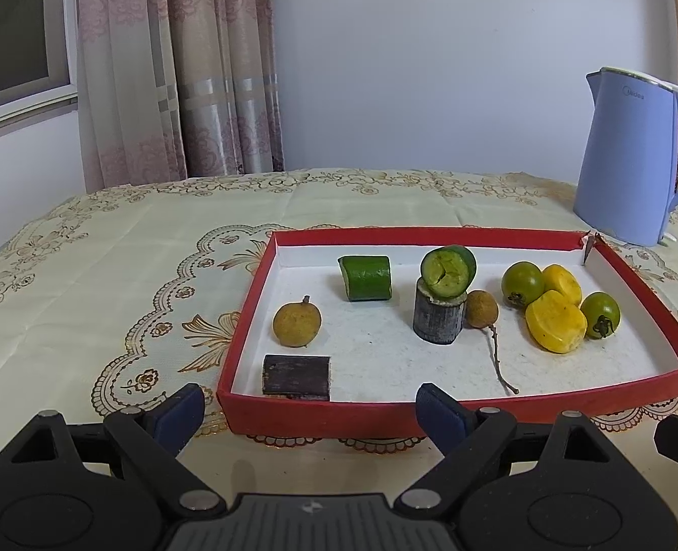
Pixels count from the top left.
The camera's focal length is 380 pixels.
How much deeper does point column 345, row 122 sit in the image than point column 315, row 465? Report lengths in millimetres.

Depth difference is 1039 millimetres.

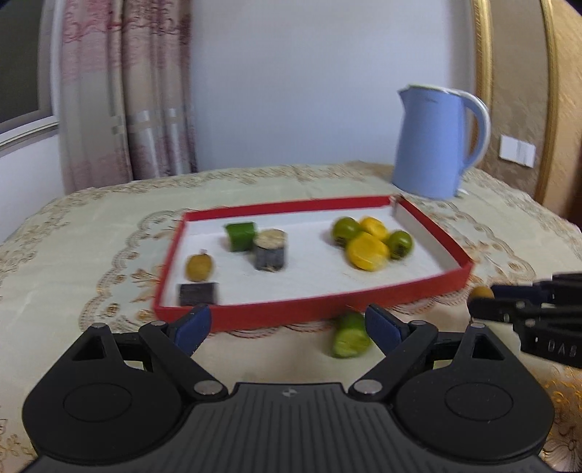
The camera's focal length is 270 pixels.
How much deeper does point column 286, row 72 sit in the image than point column 377, row 173? Report lengths in millimetres.

Depth difference is 434 millimetres.

